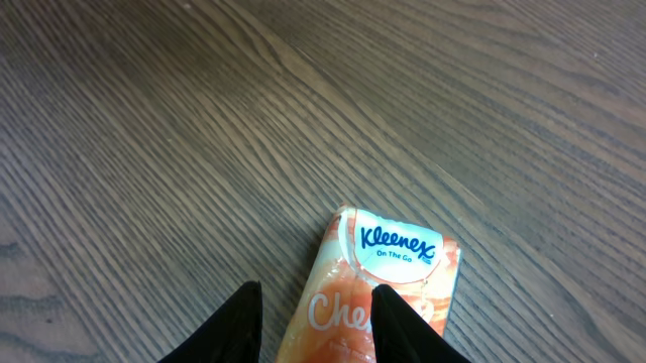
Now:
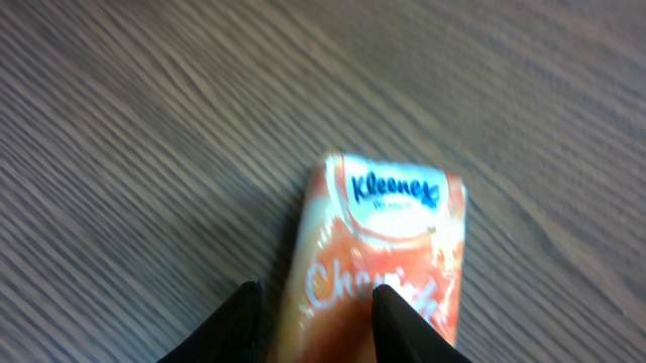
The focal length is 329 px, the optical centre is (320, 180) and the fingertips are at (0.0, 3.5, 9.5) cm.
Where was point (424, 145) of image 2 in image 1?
[471, 225]
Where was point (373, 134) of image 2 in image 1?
[424, 212]
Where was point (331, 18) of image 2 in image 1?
[391, 108]
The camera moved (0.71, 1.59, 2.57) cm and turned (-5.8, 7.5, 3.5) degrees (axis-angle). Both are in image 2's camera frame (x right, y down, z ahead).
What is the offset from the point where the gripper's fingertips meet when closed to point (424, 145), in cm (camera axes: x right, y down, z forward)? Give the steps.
In image 1: (471, 225)
Lens distortion: small
With the camera's turn undone = (471, 225) rotated by (5.8, -7.5, -3.5) degrees = (422, 183)
Shift in y = 183 - 145 = 38 px
Pixels from centre = 183 - 180 = 3 px
Depth = (focal length * move down - pixels from centre * move ahead) / shift = (329 * 1.59 - 3 * 2.57) / 38 = (523.11 - 7.71) / 38 = 515.4 / 38 = 13.6 cm
Right of the camera = (x - centre x) * depth / focal length = (424 - 320) * 13.6 / 329 = 4.3 cm
Down from the camera = (y - centre y) * depth / focal length = (145 - 180) * 13.6 / 329 = -1.4 cm
From the fingertips = (right, down, depth) - fingertips = (4.3, -1.4, 13.6) - (0.0, 3.5, 9.5) = (4.3, -4.9, 4.1) cm
Between the fingers? no
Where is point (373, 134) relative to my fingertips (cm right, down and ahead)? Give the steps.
In image 1: (424, 212)
Lens distortion: small
With the camera's turn undone = (424, 212) rotated by (5.8, -7.5, -3.5) degrees = (379, 173)
Shift in y = 173 - 134 = 39 px
Pixels from centre = 173 - 180 = -7 px
Depth = (focal length * move down - pixels from centre * move ahead) / shift = (329 * 1.59 - (-7) * 2.57) / 39 = (523.11 - (-17.99)) / 39 = 541.1 / 39 = 13.9 cm
Right of the camera = (x - centre x) * depth / focal length = (373 - 320) * 13.9 / 329 = 2.2 cm
Down from the camera = (y - centre y) * depth / focal length = (134 - 180) * 13.9 / 329 = -1.9 cm
From the fingertips = (right, down, depth) - fingertips = (2.2, -1.9, 13.9) - (0.0, 3.5, 9.5) = (2.2, -5.4, 4.4) cm
Between the fingers? no
